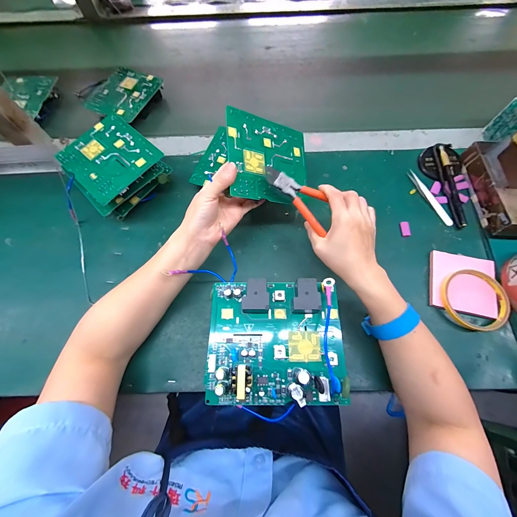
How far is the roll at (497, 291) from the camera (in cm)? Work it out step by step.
Edge pixels: (441, 301), (509, 301)
Physical span across the view ~ 9.8 cm
Span in the image = 509 - 441 = 68 px
Focal length ~ 240 px
Depth = focal length * physical span / span in the image = 240 * 9.8 / 68 = 34.6 cm
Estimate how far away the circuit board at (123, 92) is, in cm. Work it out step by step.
Edge pixels: (84, 104), (163, 81)
Physical span across the view ~ 17.3 cm
Span in the image = sqrt((163 - 84)**2 + (104 - 81)**2) = 82 px
Depth = focal length * physical span / span in the image = 240 * 17.3 / 82 = 50.6 cm
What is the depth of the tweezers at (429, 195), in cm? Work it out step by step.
Edge pixels: (408, 171), (451, 226)
Physical span across the view ~ 11.9 cm
Span in the image = sqrt((451 - 408)**2 + (226 - 171)**2) = 70 px
Depth = focal length * physical span / span in the image = 240 * 11.9 / 70 = 40.8 cm
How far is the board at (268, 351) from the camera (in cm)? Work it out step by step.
Edge pixels: (207, 343), (342, 343)
Physical span across the view ~ 12.9 cm
Span in the image = 342 - 207 = 135 px
Depth = focal length * physical span / span in the image = 240 * 12.9 / 135 = 22.9 cm
